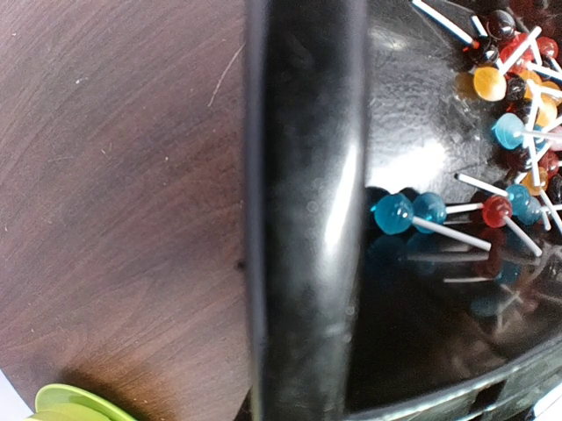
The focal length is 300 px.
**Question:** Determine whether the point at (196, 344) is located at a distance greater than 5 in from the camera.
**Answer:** Yes.

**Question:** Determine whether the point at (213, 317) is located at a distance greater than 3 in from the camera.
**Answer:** Yes.

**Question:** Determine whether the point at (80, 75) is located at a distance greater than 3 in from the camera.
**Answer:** Yes.

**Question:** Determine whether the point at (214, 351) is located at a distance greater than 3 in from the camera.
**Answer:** Yes.

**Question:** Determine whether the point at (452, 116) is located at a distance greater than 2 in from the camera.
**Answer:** Yes.

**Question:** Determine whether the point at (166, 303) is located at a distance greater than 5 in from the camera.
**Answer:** Yes.

